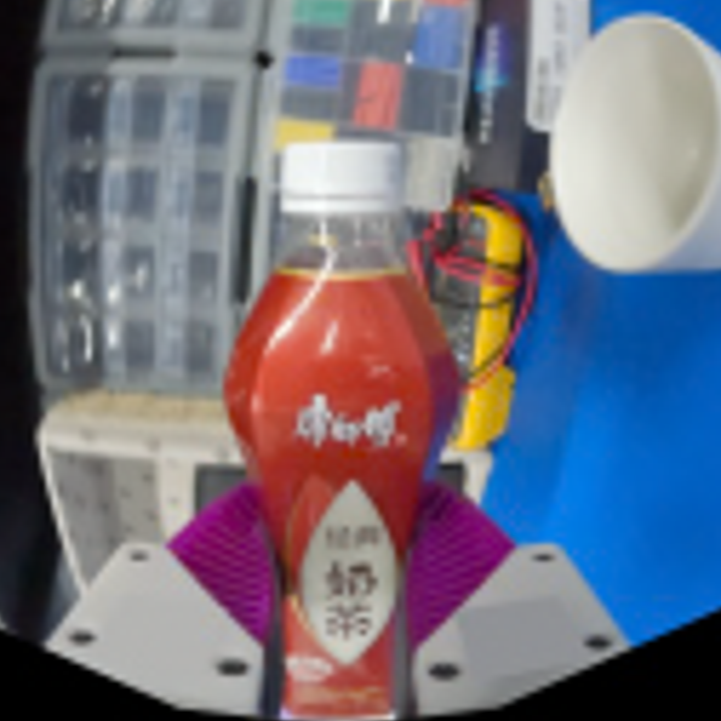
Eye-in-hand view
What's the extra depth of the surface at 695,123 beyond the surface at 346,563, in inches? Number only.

1.8

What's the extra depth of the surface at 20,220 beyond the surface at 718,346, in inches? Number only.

9.2

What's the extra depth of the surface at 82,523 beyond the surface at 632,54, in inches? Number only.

9.5

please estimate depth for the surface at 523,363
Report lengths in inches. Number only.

14.2

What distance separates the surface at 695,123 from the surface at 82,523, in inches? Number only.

19.9

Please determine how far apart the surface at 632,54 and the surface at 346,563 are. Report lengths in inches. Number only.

7.4

